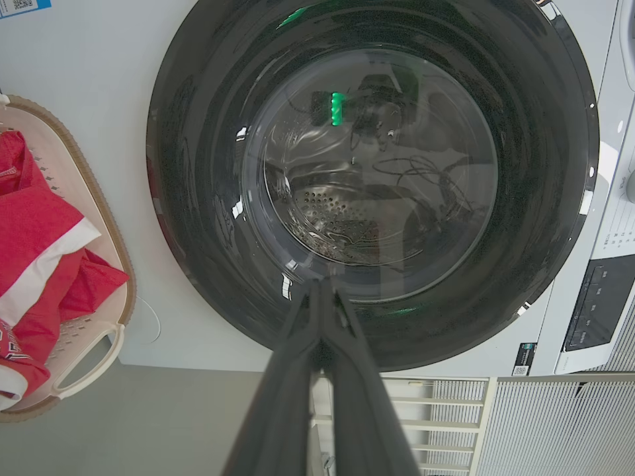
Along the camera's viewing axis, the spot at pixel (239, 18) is 28.1 cm out.
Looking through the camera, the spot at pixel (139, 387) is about 63.7 cm away.
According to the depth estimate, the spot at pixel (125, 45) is 33.0 cm from the camera.
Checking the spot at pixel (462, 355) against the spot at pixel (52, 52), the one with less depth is the spot at pixel (52, 52).
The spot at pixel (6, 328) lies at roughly 31.1 cm from the camera.
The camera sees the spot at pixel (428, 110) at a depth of 33.0 cm.
